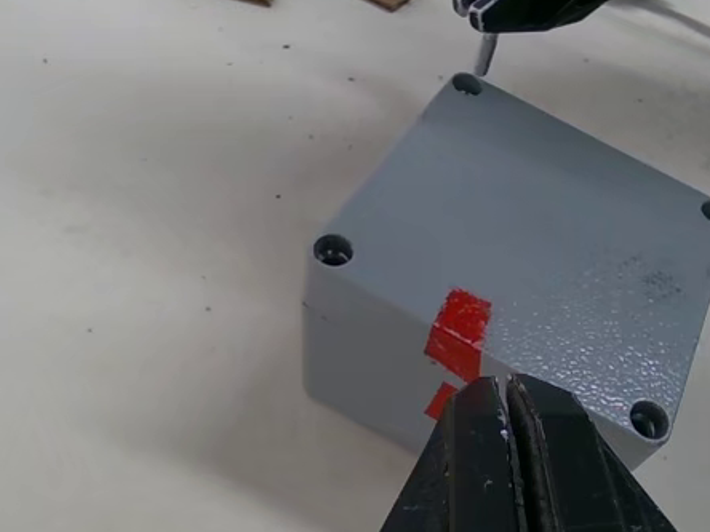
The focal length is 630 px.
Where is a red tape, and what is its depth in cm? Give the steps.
Position in the image: (456, 326)
Endpoints: (449, 369), (476, 295)
Size in pixels = sqrt((476 - 449)^2 + (369 - 295)^2) = 79 px
Physical size ≈ 1.5 cm
Depth = focal length * physical size / size in pixels = 630 * 1.5 / 79 = 12.0 cm
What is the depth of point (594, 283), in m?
0.13
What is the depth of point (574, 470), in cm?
6.9
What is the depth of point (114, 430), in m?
0.14
